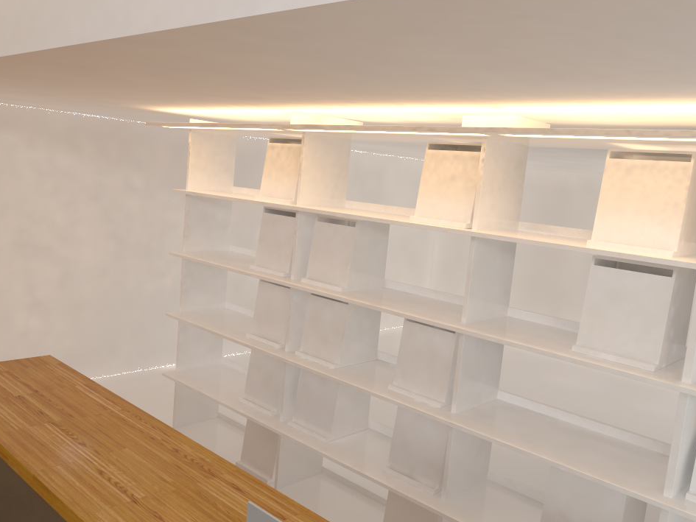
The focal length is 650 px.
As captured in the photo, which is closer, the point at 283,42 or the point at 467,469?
the point at 283,42

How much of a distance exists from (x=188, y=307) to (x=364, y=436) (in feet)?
4.14

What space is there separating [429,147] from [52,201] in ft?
9.33

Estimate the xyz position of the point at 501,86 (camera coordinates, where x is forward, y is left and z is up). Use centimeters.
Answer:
(161, -38, 43)

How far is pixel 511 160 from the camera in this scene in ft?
7.68

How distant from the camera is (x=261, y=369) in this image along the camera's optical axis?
313cm

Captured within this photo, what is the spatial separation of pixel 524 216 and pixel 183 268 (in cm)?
414

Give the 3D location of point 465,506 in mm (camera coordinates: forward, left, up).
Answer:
(2338, -422, -878)

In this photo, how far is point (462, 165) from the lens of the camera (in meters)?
2.33

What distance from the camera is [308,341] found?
2.88 m

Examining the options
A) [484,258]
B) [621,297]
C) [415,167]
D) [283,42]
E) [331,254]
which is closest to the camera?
[283,42]

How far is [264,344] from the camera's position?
3.01 metres

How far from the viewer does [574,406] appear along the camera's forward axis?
16.4 feet

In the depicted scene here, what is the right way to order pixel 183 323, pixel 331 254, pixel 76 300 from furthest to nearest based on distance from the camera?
pixel 76 300, pixel 183 323, pixel 331 254

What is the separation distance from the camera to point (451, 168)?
7.74ft

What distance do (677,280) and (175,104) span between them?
2.15m

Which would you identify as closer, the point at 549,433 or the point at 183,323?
the point at 549,433

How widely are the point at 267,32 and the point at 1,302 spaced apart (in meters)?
3.58

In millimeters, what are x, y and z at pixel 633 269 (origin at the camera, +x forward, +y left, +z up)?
(2152, -939, -27)

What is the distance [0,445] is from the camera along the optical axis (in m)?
2.13

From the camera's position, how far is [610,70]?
1293 millimetres

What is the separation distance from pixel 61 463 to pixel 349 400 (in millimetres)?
1221

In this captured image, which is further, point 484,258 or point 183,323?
point 183,323
